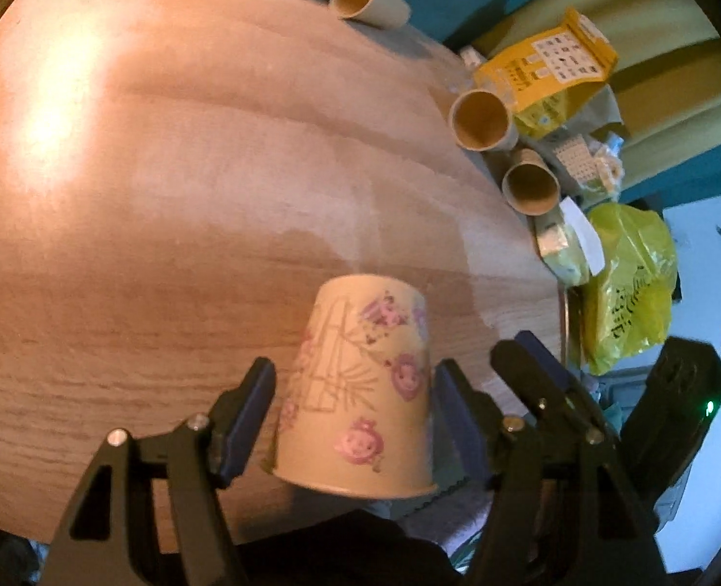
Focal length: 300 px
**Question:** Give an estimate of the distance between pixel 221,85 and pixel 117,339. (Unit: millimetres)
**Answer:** 162 millimetres.

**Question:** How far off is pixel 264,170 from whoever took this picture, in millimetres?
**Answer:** 151 millimetres.

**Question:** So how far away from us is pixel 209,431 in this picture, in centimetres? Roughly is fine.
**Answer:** 7 centimetres.

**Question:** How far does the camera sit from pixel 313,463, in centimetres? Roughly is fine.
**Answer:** 8 centimetres.

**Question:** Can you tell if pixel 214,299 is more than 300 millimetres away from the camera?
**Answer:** No.

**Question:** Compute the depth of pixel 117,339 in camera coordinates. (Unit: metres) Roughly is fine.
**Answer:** 0.09 metres.

